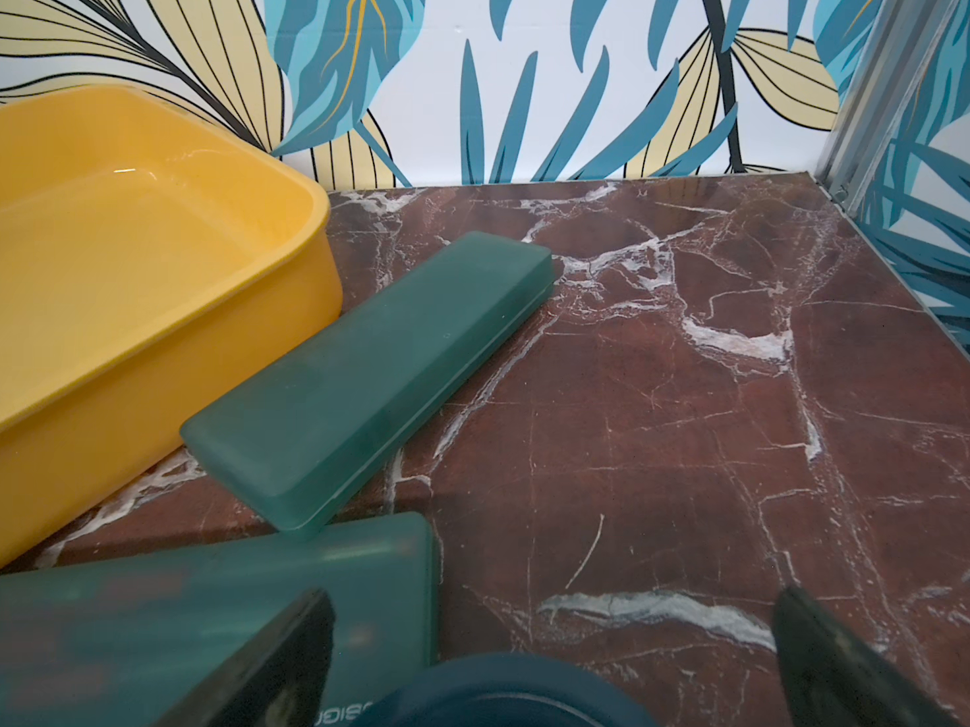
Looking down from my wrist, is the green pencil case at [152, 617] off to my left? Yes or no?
yes
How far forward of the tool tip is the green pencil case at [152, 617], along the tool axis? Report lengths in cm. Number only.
3.8
